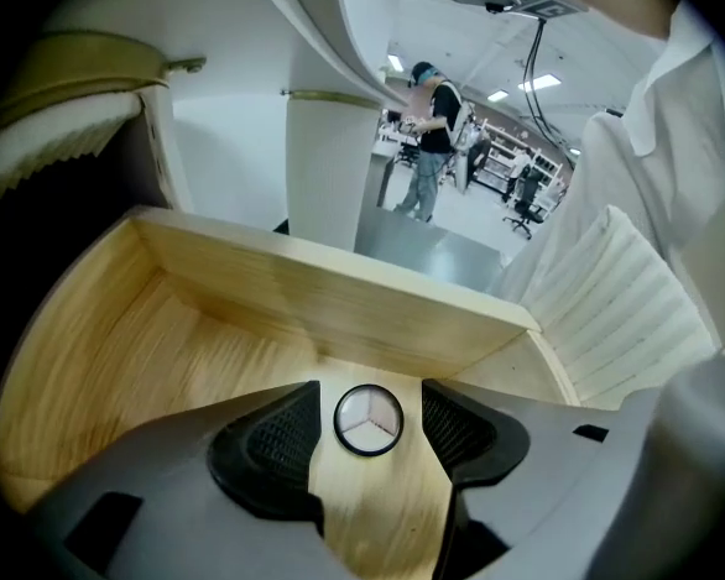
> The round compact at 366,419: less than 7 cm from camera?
no
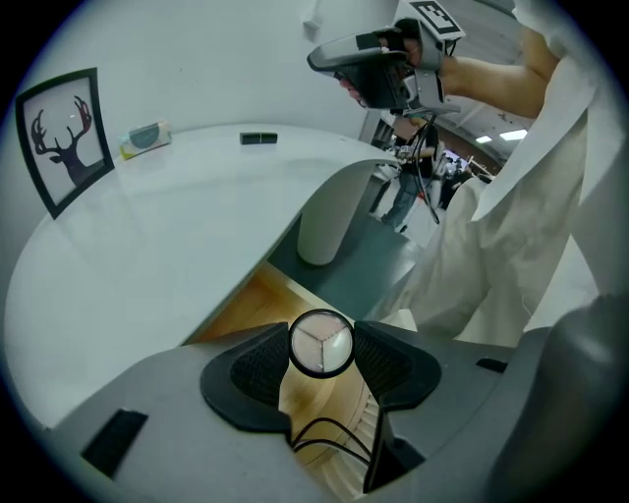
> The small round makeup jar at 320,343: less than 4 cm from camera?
no
